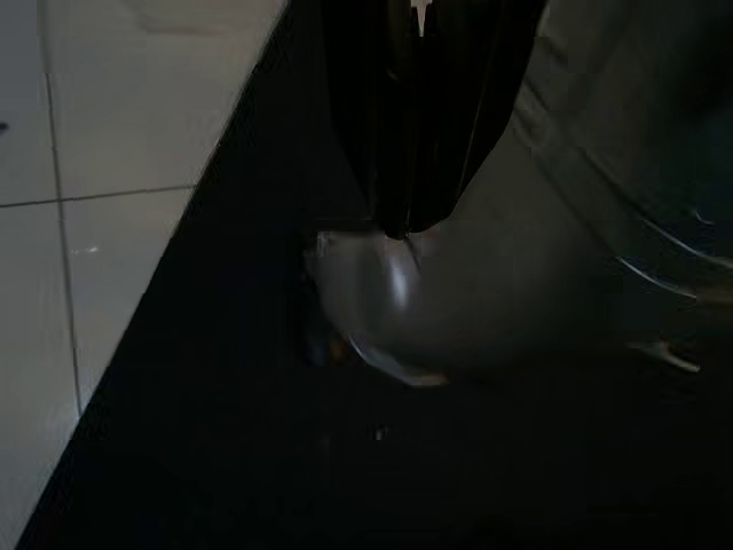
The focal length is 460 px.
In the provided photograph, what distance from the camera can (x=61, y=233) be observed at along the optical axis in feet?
1.94

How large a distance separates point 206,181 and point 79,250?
188mm

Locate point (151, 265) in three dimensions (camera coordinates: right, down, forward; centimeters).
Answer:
(-28.3, -3.2, 59.3)

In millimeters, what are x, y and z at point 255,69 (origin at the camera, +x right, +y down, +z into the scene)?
(-171, -341, 692)

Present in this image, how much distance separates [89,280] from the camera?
58.2 cm

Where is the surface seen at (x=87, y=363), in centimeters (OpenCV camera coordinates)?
(-34.2, 9.1, 55.0)

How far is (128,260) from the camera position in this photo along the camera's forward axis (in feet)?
1.94

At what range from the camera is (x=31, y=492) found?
513 mm

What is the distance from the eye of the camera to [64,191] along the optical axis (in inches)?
23.91

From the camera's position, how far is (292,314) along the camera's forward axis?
0.57 m

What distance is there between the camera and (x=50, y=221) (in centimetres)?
59.6

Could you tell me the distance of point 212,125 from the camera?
26.07 inches

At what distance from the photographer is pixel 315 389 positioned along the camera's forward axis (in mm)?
560

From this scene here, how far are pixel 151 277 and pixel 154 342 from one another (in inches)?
3.36
